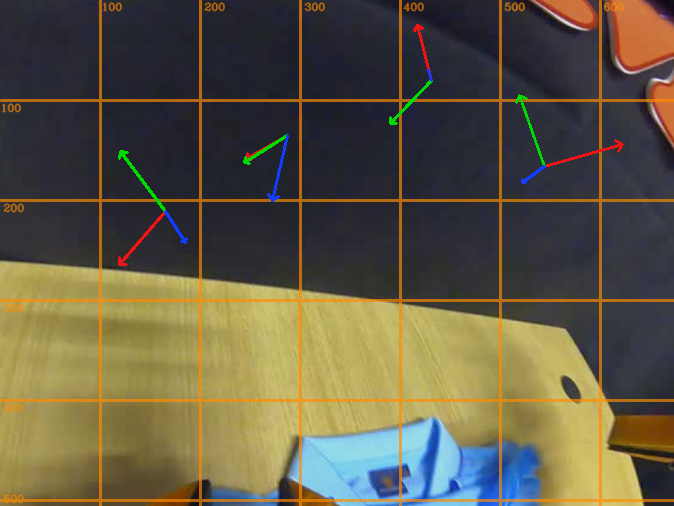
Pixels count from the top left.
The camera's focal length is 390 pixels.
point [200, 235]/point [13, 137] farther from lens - Point [200, 235].
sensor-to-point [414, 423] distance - 30.2 centimeters.
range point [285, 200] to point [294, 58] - 12.7 centimeters.
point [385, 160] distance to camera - 27.9 centimeters.
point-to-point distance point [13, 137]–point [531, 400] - 61.6 centimeters.
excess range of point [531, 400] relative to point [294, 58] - 21.6 centimeters.
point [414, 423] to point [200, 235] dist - 26.2 centimeters.
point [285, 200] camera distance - 29.3 centimeters.
